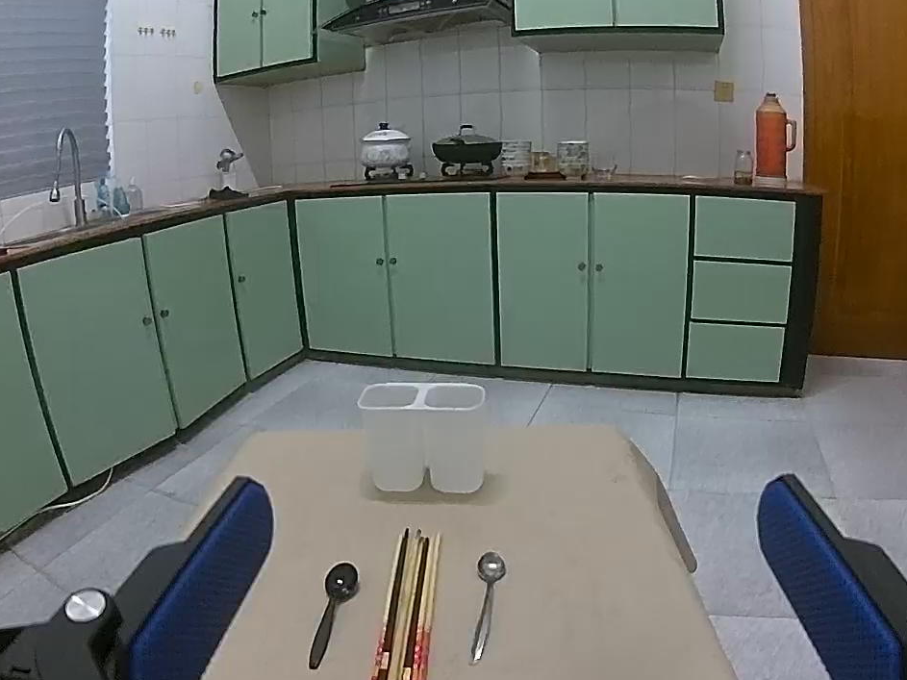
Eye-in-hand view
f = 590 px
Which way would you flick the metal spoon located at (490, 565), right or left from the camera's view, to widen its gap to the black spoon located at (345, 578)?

right

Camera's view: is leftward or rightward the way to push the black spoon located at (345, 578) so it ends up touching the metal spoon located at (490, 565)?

rightward

